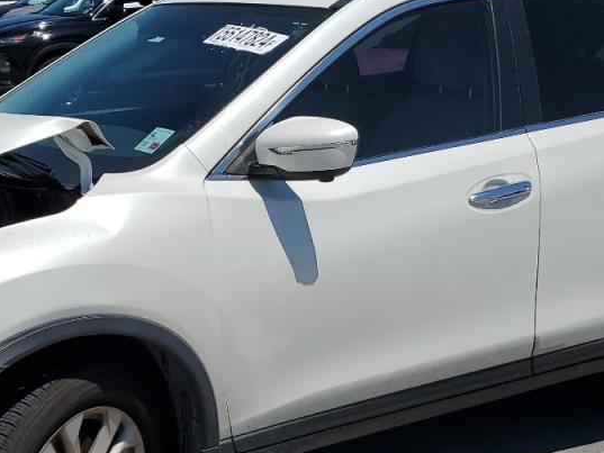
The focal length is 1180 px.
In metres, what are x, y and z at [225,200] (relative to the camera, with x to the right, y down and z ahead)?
(-0.23, -0.08, 3.47)

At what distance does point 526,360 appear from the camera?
4.19 metres

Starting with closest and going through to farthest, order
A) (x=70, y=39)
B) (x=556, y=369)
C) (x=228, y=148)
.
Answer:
(x=228, y=148)
(x=556, y=369)
(x=70, y=39)

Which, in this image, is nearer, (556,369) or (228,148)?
(228,148)

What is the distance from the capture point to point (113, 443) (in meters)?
3.34

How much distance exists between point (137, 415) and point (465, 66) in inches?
66.4

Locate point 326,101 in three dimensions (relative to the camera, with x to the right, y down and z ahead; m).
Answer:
(0.08, -0.40, 3.77)

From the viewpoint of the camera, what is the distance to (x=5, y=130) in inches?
134

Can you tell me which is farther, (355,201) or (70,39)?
(70,39)

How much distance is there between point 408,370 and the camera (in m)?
3.87

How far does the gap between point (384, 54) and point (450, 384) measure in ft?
3.71

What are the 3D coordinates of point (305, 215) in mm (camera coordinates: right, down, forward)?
(9, -34, 3585)

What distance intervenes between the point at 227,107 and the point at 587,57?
4.96ft

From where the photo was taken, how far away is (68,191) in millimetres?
3452

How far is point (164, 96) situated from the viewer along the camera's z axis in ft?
13.2

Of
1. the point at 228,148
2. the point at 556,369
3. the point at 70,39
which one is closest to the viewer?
the point at 228,148

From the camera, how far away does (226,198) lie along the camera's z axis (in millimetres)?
3475

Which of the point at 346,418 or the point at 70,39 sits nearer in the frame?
the point at 346,418

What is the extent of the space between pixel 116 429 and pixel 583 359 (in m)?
1.87

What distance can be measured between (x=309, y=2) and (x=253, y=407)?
138cm

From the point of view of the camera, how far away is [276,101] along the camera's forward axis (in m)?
3.65

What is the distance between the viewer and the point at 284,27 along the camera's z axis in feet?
12.9

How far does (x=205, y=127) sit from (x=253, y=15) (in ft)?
2.43
